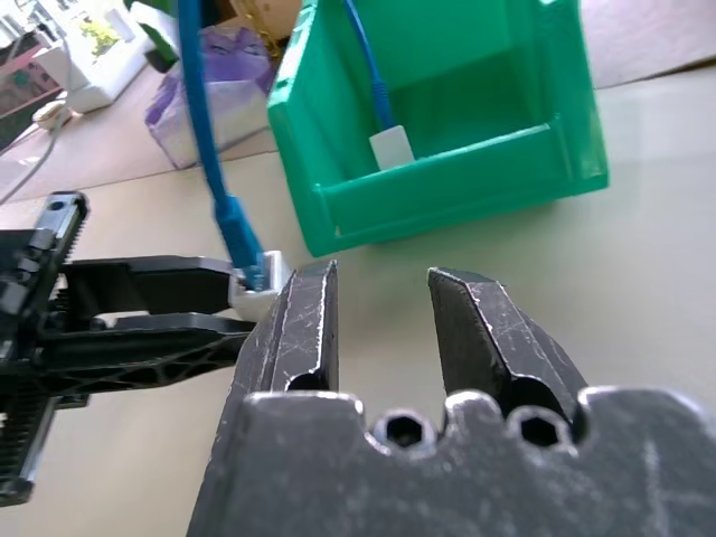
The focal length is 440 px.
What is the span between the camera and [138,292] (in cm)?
16.7

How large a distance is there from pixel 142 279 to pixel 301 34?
140 millimetres

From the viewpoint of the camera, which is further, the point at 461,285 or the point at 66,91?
the point at 66,91

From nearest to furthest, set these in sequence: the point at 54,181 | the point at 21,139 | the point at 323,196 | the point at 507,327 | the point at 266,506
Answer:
the point at 266,506 → the point at 507,327 → the point at 323,196 → the point at 54,181 → the point at 21,139

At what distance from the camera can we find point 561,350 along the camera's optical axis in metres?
0.066

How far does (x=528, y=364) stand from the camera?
6.4cm

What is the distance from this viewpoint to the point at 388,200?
0.183 meters

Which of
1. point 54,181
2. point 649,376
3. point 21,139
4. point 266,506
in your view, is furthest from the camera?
point 21,139

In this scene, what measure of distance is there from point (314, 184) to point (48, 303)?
105mm

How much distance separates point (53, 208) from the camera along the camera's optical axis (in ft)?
0.541

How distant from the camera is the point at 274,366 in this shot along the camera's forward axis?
0.061m

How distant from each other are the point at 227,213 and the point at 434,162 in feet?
0.275

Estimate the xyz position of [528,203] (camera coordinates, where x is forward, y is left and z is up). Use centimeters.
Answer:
(17.5, -7.0, 2.7)

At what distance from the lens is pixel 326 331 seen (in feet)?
0.221

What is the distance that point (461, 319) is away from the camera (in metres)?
0.079

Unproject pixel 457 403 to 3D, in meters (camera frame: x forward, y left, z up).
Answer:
(0.048, -0.011, -0.015)

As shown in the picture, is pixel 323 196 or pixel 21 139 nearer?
pixel 323 196

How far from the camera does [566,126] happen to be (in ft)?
0.513

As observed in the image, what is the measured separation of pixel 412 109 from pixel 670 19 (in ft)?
0.494

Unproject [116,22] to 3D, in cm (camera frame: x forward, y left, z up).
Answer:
(62.1, 33.5, 35.2)

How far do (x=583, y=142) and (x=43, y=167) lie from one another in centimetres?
62.6

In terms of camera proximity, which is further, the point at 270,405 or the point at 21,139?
the point at 21,139

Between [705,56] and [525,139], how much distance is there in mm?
139
